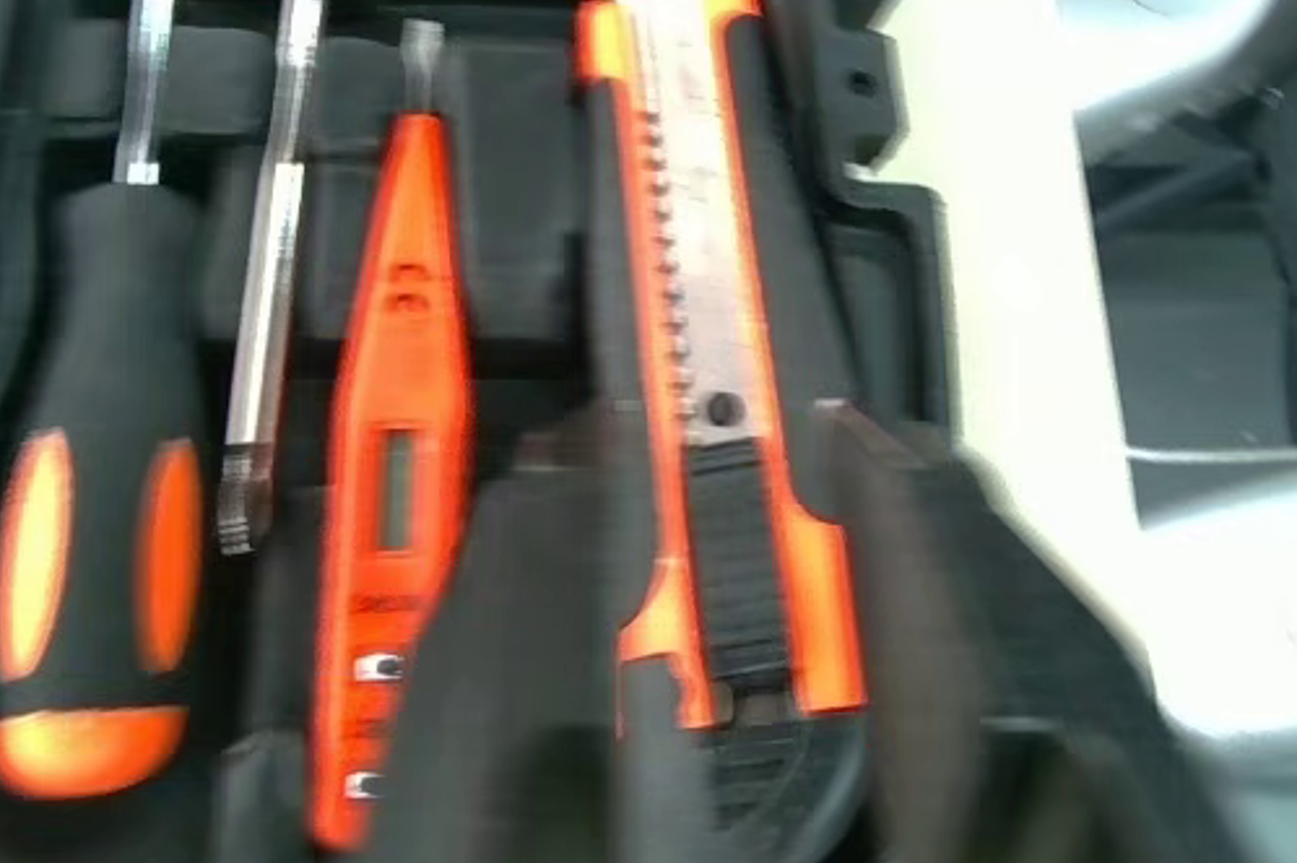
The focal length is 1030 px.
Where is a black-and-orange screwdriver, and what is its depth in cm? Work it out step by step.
Location: (401, 430)
Edges: (331, 432), (468, 442)
Size in the image = √((468 - 331)² + (442 - 432)²) = 137 px
Real size ≈ 1.9 cm
Distance from the camera = focal length · real size / size in the image = 1030 · 1.9 / 137 = 14.3 cm
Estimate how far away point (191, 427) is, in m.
0.143
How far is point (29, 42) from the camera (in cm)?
15.4
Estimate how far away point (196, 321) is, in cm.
14.9
